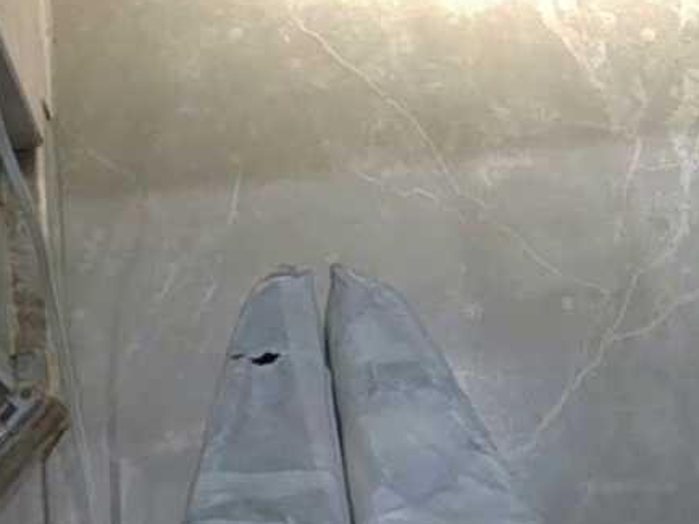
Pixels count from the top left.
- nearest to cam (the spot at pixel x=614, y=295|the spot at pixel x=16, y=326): The spot at pixel x=16, y=326
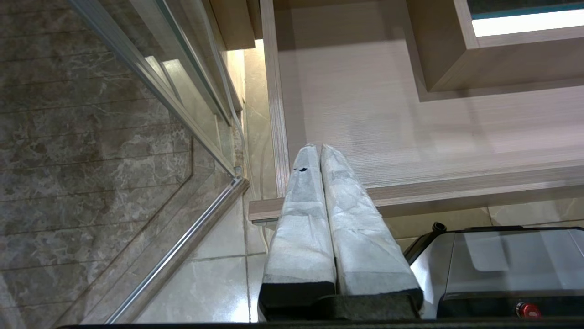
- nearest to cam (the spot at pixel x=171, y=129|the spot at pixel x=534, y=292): The spot at pixel x=534, y=292
